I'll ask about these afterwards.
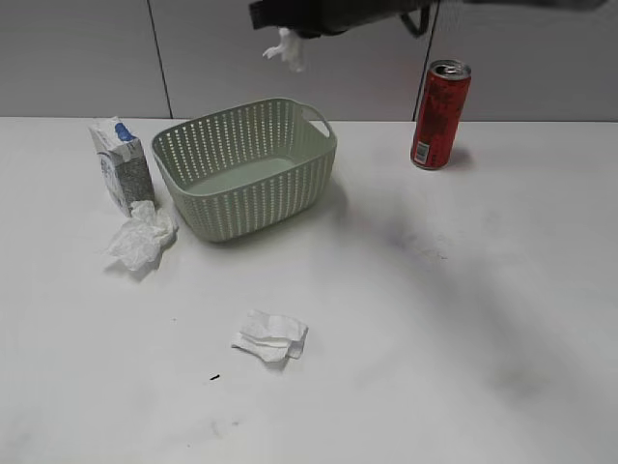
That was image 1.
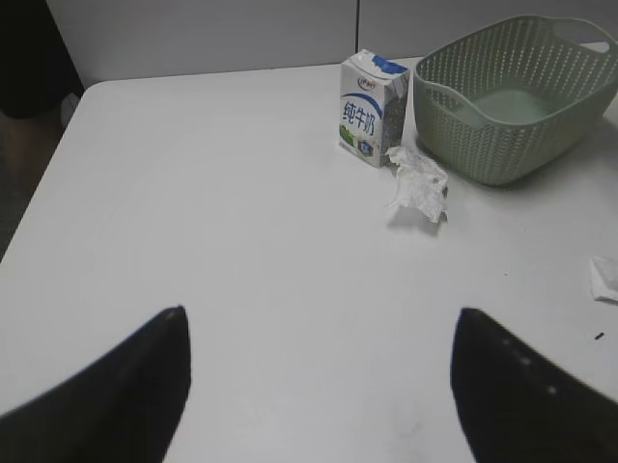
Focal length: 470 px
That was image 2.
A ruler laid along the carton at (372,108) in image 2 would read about 11.4 centimetres.
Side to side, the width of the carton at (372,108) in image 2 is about 7.2 centimetres.
